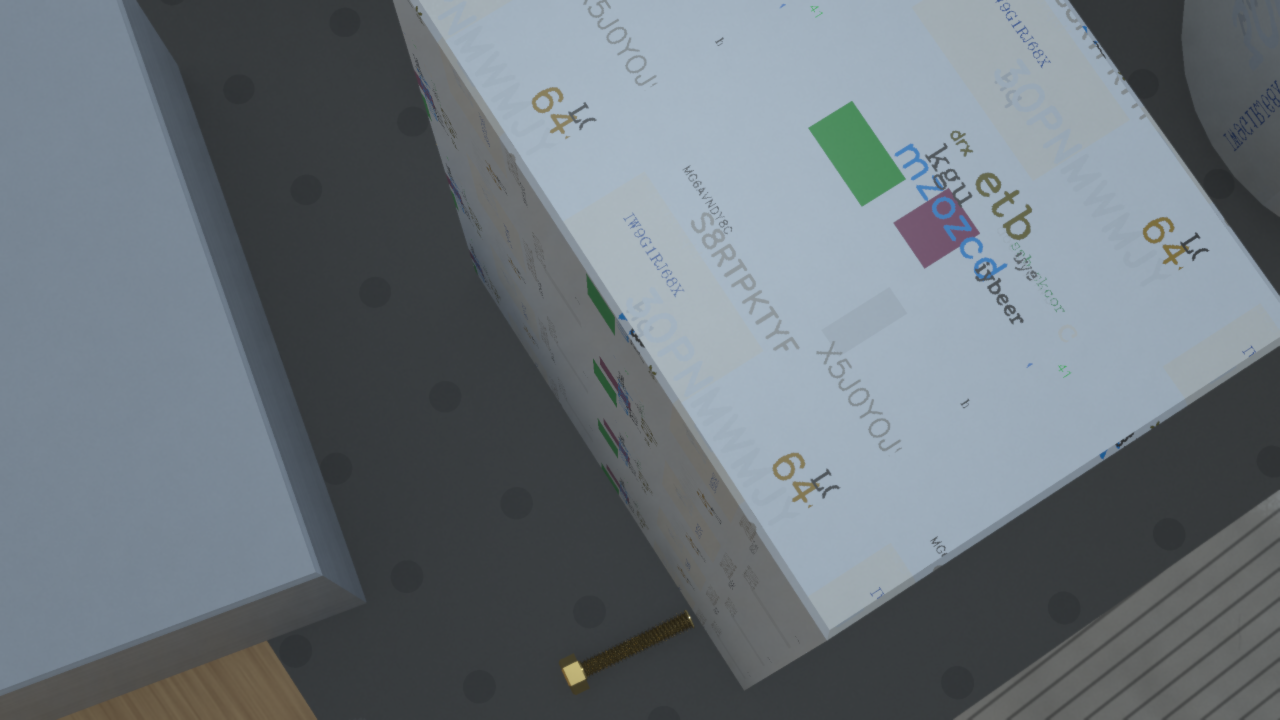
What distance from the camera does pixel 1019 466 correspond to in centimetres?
23.2

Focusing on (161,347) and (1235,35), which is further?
(1235,35)

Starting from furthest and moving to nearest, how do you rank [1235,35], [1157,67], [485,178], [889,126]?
[1157,67] > [1235,35] > [485,178] > [889,126]

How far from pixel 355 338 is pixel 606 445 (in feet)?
0.23

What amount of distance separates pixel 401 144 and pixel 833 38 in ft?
0.59

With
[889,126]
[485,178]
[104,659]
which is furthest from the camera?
[104,659]

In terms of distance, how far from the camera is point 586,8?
0.794 feet

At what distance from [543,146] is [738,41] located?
2.6 cm

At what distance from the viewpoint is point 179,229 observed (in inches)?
13.52

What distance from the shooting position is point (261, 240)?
0.41 meters

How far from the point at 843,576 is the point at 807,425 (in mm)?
17

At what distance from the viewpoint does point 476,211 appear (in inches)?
12.76

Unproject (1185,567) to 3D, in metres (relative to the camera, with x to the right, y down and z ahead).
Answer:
(0.280, 0.107, 1.060)

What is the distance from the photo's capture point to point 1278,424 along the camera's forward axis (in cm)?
39.9

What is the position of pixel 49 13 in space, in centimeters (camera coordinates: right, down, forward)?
(-10.0, -5.9, 35.0)

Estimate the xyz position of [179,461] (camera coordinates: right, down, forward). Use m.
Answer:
(-0.075, 0.017, 0.336)

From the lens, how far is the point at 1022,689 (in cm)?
104.8

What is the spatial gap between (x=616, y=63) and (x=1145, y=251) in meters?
0.07

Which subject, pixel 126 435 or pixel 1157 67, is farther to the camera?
pixel 1157 67

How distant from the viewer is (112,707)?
15.30 inches

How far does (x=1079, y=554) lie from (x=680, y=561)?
88mm

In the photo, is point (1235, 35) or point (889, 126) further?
point (1235, 35)

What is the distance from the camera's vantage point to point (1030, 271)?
236mm
